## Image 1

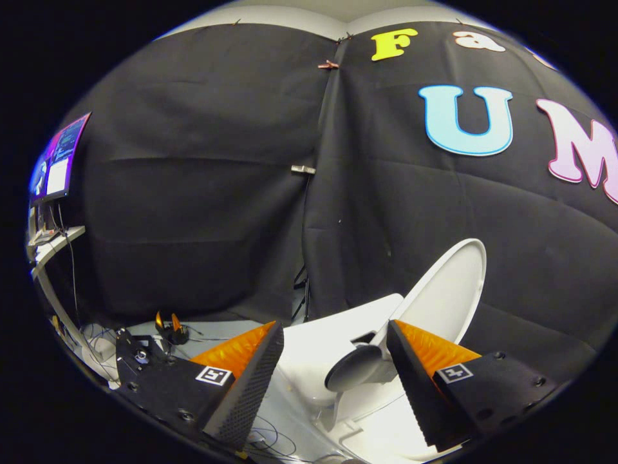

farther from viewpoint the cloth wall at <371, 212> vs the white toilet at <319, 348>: The cloth wall.
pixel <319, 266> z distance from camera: 110 centimeters.
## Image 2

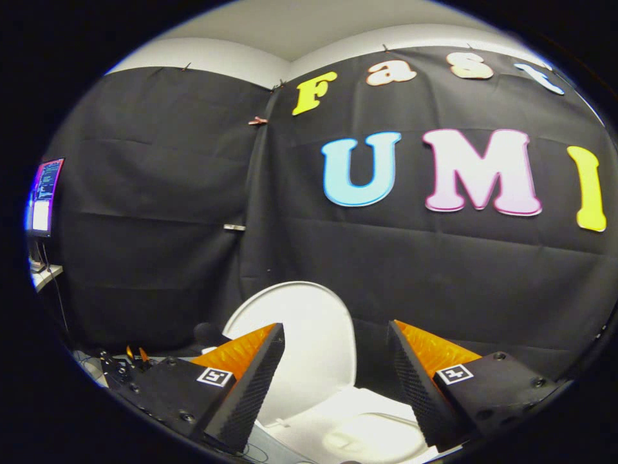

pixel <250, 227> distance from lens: 119 centimeters.
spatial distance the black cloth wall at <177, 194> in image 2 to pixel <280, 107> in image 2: 96 centimeters.
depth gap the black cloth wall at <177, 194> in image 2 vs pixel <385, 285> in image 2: 25 centimeters.
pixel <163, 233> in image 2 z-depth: 87 centimeters.
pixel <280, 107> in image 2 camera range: 126 centimeters.
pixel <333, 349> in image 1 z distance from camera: 32 centimeters.
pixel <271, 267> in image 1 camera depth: 110 centimeters.
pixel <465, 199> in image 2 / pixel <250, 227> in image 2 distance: 106 centimeters.
